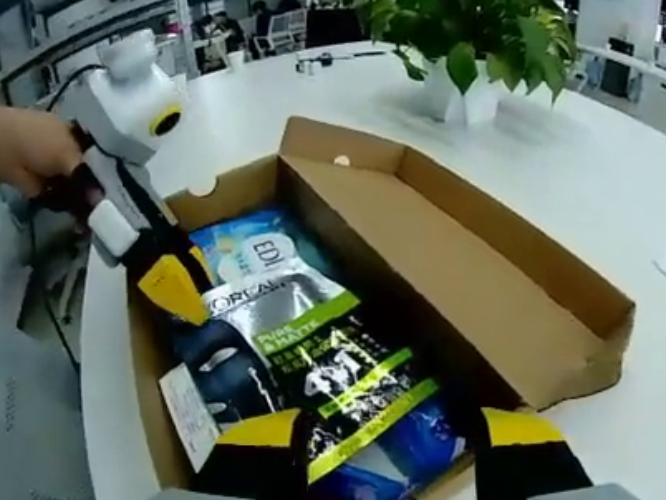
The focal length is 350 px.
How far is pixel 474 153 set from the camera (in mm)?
473

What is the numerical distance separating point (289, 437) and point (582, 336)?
217mm

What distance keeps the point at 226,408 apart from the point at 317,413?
0.154 feet

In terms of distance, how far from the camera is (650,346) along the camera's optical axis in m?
0.197

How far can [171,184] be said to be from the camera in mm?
517

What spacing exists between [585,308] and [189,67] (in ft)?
7.174

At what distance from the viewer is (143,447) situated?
207 mm

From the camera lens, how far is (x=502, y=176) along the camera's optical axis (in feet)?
1.371

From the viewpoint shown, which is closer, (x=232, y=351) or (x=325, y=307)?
(x=232, y=351)

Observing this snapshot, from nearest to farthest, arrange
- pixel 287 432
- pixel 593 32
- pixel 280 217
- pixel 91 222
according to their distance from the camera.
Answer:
pixel 287 432 → pixel 91 222 → pixel 280 217 → pixel 593 32

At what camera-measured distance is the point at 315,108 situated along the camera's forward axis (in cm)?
69.6

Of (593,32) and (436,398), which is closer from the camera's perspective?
(436,398)

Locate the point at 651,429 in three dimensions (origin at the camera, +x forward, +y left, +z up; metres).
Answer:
(0.147, -0.225, -0.133)

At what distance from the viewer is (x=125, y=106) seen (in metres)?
0.178

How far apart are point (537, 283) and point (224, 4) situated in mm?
7083

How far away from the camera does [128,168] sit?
0.711 ft

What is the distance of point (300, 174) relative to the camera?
0.282 metres

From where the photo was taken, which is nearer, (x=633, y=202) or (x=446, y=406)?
(x=446, y=406)

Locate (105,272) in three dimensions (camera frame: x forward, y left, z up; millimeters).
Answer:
(372, 290, -25)

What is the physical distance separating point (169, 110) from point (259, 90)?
0.796m

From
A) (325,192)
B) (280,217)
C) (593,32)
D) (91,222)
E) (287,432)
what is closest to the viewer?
(287,432)

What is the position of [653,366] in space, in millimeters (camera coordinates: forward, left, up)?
(182, -257, -96)

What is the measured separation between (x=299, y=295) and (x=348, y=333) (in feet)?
0.171
